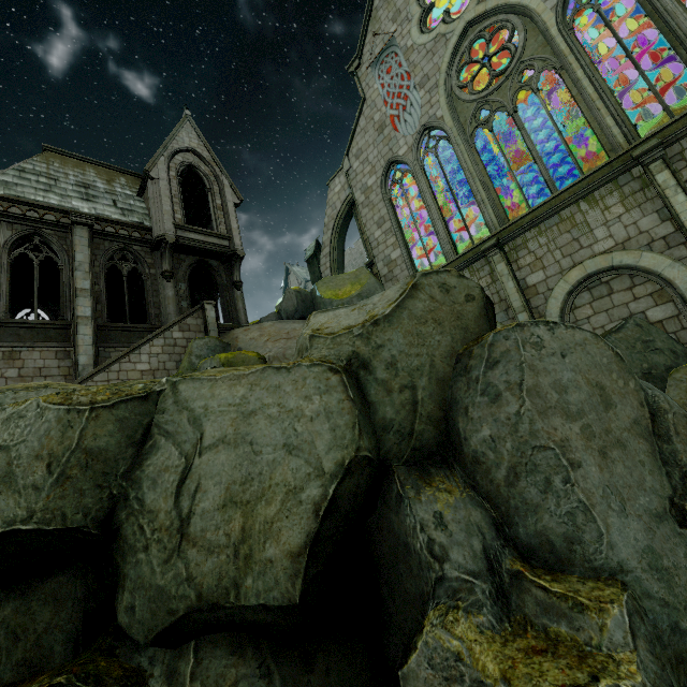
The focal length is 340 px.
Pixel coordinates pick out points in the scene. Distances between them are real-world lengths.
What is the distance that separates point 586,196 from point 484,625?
13.4 metres

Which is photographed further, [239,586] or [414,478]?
[414,478]

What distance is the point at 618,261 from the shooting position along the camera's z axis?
10.6 metres

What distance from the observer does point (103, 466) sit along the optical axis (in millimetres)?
2688

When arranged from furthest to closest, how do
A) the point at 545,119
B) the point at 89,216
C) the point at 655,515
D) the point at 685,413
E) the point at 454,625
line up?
1. the point at 545,119
2. the point at 89,216
3. the point at 685,413
4. the point at 655,515
5. the point at 454,625

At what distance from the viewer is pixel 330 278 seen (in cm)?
1717

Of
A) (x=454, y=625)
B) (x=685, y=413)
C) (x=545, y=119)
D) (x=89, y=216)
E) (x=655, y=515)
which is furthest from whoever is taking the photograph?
(x=545, y=119)

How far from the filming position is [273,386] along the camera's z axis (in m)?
2.99

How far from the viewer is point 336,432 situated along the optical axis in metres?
2.82

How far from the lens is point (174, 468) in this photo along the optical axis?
2816 mm

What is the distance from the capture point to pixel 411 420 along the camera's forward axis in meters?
3.18

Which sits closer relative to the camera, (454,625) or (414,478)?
(454,625)

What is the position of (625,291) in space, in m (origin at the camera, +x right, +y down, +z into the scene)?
(8.82, -1.63, 10.76)

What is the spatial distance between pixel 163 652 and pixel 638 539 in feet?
11.9

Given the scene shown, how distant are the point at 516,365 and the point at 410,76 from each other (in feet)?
64.0

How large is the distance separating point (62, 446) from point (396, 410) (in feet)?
8.83

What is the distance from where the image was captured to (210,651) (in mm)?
2602

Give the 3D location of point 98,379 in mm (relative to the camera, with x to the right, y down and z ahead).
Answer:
(-8496, 1246, 11898)

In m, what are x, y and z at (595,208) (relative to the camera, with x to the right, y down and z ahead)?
(8.20, -4.39, 11.20)

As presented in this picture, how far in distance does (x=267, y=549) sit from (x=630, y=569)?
246 cm

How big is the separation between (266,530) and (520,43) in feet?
60.1

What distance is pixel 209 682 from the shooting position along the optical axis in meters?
2.48
